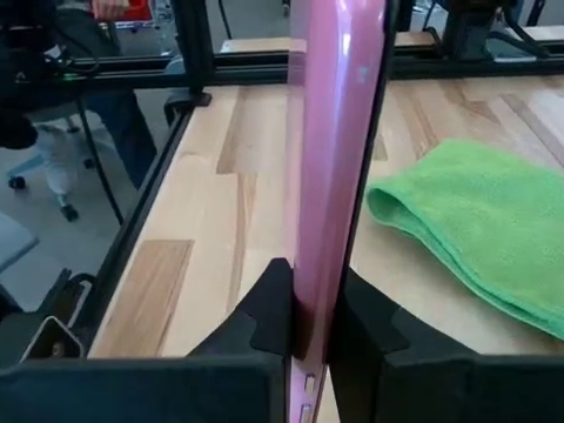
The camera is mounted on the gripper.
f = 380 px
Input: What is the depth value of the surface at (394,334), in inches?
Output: That's 2.6 inches.
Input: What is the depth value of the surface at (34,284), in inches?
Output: That's 58.0 inches.
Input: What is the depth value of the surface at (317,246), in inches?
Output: That's 2.9 inches.
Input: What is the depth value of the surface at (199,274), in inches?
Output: That's 11.6 inches.
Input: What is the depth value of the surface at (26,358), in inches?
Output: That's 7.6 inches.
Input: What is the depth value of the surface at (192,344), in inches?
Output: That's 9.8 inches.
